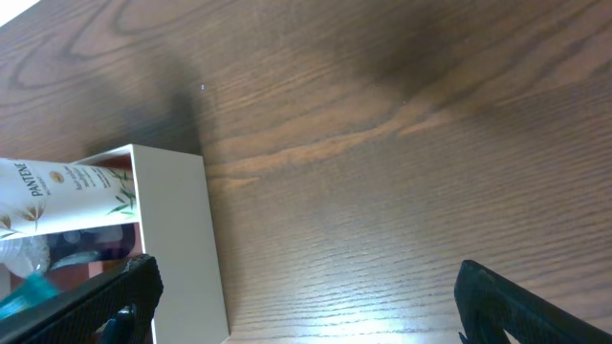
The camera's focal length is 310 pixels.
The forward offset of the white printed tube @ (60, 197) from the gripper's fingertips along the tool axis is 11.3 cm.
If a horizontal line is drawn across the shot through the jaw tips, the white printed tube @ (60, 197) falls above it.
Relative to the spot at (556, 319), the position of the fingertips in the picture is higher.
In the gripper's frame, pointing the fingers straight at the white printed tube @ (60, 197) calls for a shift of 16.9 cm to the left and 3.4 cm down.
